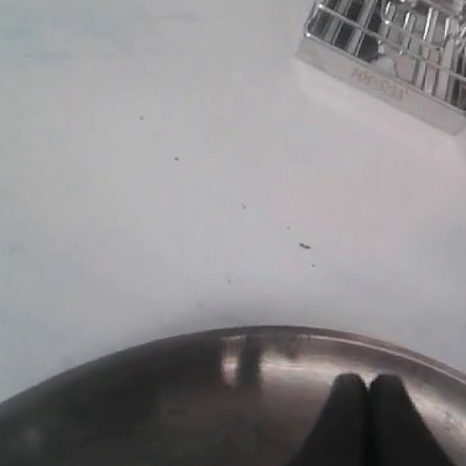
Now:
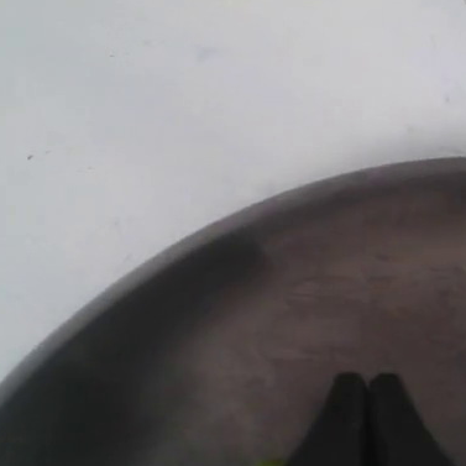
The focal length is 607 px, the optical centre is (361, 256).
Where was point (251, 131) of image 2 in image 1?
[57, 313]
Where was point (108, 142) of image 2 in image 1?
out of view
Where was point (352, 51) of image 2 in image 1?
[151, 245]
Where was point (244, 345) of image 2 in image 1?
out of view
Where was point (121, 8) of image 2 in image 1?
out of view
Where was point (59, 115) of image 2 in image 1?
out of view
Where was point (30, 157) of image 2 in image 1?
out of view
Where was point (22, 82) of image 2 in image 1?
out of view
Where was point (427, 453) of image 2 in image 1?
on the gripper
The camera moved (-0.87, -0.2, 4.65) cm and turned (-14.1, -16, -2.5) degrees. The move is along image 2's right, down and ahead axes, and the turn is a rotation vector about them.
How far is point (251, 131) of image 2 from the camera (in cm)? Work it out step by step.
In image 1: (57, 313)
Lens distortion: small
Without the rotation = (57, 313) rotated by (14.1, 16, 2.5) degrees = (247, 155)
Disparity in y = 155 - 131 = 24 px
Pixels from centre = 155 - 256 = -101 px
Depth = (focal length · move down - pixels from centre · move ahead) / disparity = (607 · (-0.2) - (-101) · 4.65) / 24 = (-121.4 - (-469.65)) / 24 = 348.25 / 24 = 14.5 cm
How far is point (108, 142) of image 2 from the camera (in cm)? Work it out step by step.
In image 1: out of view, so can't triangulate
Depth ≈ 14.4 cm
